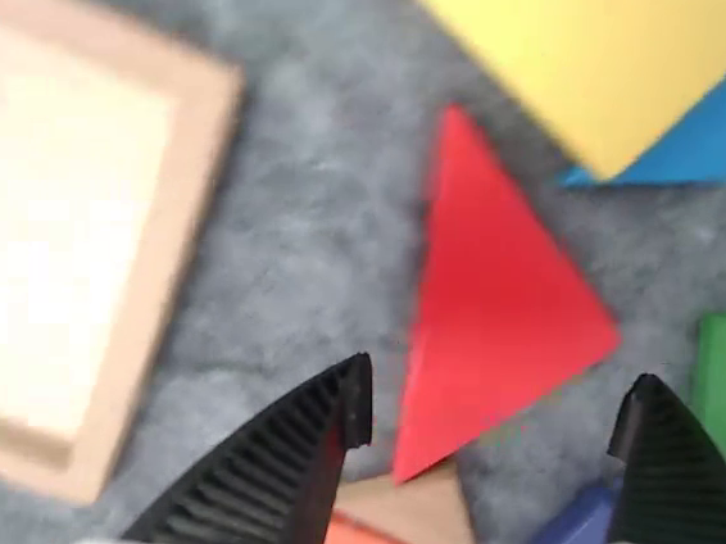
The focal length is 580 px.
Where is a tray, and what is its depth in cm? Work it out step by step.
Location: (180, 249)
Edges: (114, 12), (114, 461)
Span in pixels = 461 − 12 = 449 px
Actual span ≈ 10.7 cm
Distance = focal length × actual span ÷ span in pixels = 580 × 10.7 ÷ 449 = 13.8 cm
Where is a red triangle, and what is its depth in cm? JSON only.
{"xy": [493, 314], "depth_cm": 13.4}
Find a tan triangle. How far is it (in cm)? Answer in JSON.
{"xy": [418, 513], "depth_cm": 15.3}
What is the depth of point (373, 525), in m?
0.15
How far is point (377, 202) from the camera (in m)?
0.13
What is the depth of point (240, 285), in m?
0.14
